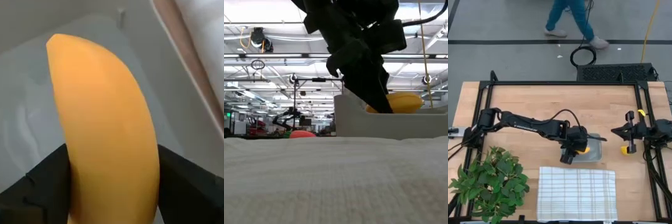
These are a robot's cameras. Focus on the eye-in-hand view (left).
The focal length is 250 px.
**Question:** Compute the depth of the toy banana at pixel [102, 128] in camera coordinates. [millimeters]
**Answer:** Approximately 80 millimeters.

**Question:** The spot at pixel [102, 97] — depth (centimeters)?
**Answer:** About 8.0 centimeters.

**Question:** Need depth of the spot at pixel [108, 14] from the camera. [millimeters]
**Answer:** 164 millimeters from the camera.

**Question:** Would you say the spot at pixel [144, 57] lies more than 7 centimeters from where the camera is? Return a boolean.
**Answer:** true

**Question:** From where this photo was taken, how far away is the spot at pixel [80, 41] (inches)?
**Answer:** 3.5 inches or so.

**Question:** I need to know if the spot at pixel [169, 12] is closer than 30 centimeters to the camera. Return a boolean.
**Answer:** true

